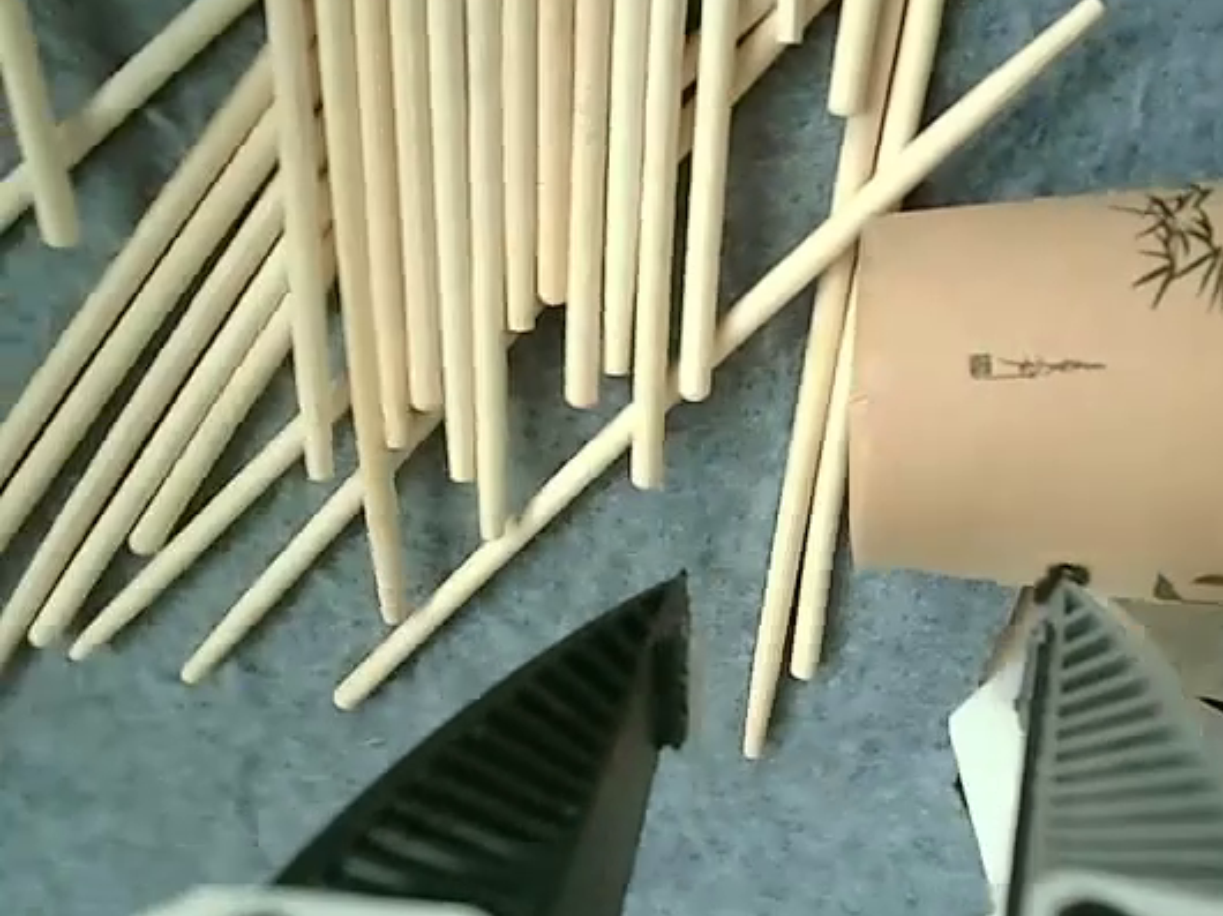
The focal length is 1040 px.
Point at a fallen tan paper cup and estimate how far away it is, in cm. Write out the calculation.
Location: (1131, 398)
Endpoints: (1151, 190), (1151, 598)
Size in the image = 598 - 190 = 408 px
Physical size ≈ 5.8 cm
Depth = focal length · physical size / size in the image = 1040 · 5.8 / 408 = 14.8 cm
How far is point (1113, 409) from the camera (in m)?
0.138
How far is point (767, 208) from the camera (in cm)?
17.8
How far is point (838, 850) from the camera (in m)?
0.240
